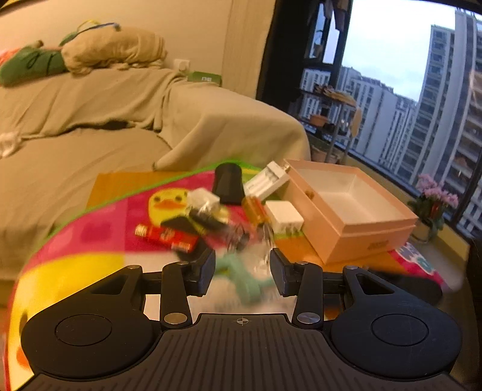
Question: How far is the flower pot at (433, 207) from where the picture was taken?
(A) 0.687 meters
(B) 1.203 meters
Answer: (B) 1.203 meters

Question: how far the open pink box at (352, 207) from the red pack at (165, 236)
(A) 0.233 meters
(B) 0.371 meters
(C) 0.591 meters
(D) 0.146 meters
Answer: (B) 0.371 meters

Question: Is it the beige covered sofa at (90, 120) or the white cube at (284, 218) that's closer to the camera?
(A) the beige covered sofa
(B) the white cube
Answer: (B) the white cube

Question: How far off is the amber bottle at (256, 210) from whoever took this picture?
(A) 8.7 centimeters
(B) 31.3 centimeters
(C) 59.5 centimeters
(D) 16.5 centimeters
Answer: (B) 31.3 centimeters

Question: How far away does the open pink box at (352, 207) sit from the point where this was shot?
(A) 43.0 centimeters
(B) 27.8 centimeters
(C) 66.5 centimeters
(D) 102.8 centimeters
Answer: (A) 43.0 centimeters

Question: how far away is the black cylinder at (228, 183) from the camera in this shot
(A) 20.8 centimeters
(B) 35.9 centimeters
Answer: (B) 35.9 centimeters

